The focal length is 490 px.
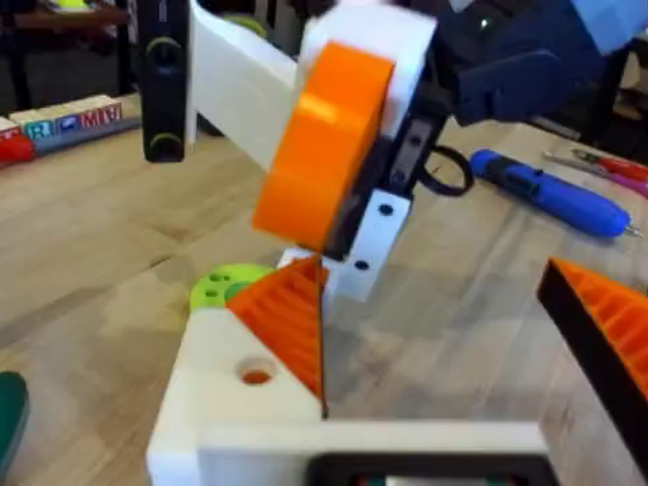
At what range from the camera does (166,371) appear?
1.097 ft

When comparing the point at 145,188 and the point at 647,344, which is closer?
the point at 647,344

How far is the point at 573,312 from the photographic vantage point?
144mm

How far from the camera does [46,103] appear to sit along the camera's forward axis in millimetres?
2491

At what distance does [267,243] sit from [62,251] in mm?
178

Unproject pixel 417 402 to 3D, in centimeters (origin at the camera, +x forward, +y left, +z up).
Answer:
(35.2, -6.7, -11.5)

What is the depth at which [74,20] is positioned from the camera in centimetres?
133.5

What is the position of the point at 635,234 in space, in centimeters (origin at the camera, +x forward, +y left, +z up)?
(62.6, -39.2, 1.1)

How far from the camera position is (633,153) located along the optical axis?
1589 mm

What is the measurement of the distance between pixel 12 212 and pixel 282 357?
434mm

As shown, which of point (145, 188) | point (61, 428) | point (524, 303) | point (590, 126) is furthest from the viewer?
point (590, 126)

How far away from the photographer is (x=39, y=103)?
2480 mm

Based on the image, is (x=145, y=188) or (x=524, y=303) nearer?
(x=524, y=303)

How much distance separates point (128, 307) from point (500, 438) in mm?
342

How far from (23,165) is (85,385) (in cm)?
30.8

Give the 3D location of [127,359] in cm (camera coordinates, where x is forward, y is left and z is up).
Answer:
(33.7, 13.6, -8.1)

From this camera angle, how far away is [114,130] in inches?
23.70

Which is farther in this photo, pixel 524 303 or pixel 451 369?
pixel 524 303

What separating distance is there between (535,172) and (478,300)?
0.256 m

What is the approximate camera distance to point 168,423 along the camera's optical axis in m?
0.094

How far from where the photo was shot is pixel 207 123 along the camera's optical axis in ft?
2.081

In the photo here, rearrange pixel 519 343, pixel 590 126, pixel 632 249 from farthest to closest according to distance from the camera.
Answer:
1. pixel 590 126
2. pixel 632 249
3. pixel 519 343

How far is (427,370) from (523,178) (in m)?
0.355
